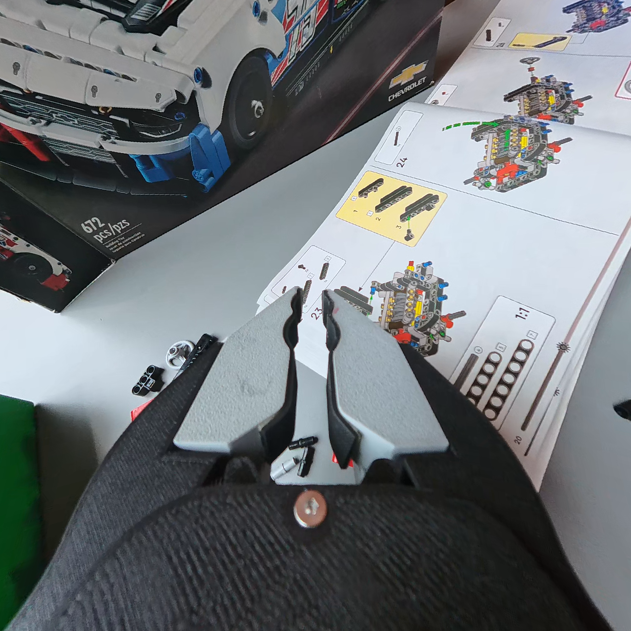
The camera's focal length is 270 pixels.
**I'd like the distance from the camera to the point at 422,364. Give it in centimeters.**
approx. 8.7 centimeters

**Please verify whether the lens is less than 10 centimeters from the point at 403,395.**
yes

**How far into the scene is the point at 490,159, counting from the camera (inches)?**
approx. 8.4 inches

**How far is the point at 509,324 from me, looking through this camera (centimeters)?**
approx. 17.4 centimeters

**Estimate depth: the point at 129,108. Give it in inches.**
approx. 7.7 inches

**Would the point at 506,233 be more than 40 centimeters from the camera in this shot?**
no

